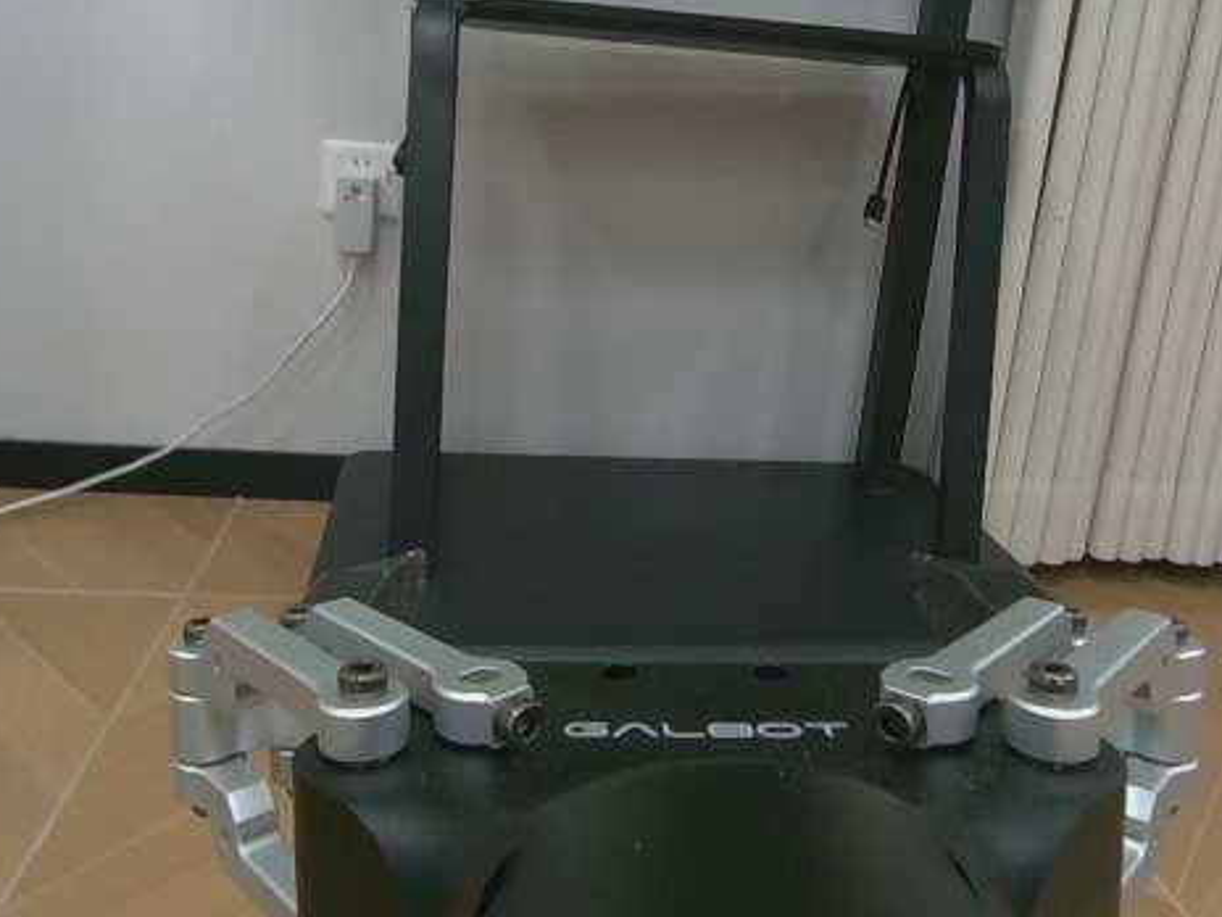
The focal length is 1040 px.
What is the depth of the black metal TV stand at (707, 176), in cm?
97.0
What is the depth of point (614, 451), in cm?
128.8
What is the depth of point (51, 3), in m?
1.09
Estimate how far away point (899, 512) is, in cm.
115.3
